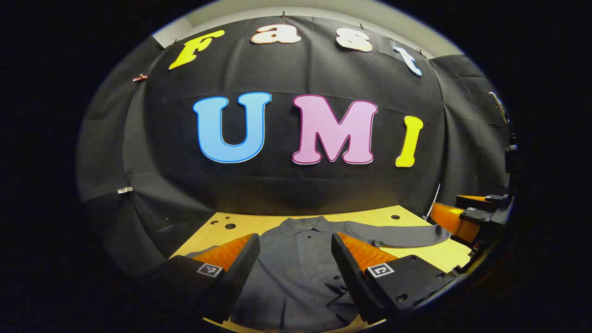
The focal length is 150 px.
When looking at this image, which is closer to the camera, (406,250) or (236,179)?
(406,250)

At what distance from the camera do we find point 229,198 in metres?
0.668

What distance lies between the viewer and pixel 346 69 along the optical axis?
468mm

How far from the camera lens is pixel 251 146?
558 mm

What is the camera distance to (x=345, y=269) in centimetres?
9.3

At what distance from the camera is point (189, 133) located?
0.508m

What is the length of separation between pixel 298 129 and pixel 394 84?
56.0 centimetres

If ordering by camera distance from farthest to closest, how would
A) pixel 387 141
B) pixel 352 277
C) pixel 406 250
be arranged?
pixel 387 141
pixel 406 250
pixel 352 277

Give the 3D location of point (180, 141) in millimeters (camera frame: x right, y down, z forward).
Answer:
(-529, -151, 513)

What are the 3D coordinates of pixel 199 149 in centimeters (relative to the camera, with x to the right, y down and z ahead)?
(-42.2, -10.3, 54.1)

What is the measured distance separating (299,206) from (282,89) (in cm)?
59.5

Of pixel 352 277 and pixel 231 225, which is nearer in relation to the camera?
pixel 352 277

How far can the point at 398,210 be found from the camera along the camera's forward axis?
0.669 meters

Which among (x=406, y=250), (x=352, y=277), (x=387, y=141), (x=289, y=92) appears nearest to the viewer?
(x=352, y=277)

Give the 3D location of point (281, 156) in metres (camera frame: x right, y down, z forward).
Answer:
(-0.059, -0.066, 0.588)

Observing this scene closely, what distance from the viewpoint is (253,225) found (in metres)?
0.618

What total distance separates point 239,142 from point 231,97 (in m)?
0.215

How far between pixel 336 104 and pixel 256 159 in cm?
41.2

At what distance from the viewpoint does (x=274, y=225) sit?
629 millimetres

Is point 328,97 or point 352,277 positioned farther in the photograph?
point 328,97

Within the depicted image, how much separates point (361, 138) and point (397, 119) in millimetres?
244

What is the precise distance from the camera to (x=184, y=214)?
0.613 m

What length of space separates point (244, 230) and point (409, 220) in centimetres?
78.5
